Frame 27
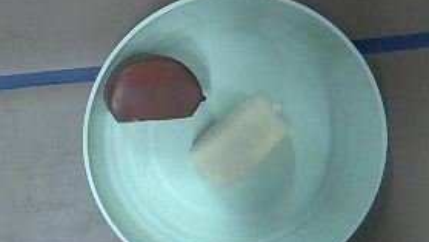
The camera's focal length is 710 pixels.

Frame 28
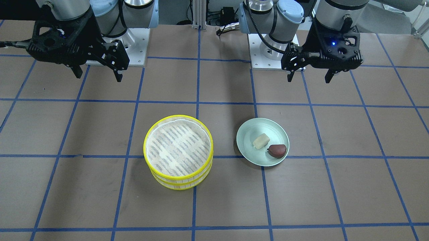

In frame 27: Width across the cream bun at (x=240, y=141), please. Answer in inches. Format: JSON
{"estimate_in": 1.6}
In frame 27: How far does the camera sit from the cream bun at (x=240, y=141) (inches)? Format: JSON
{"estimate_in": 18.8}
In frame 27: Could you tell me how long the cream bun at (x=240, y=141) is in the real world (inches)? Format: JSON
{"estimate_in": 2.7}
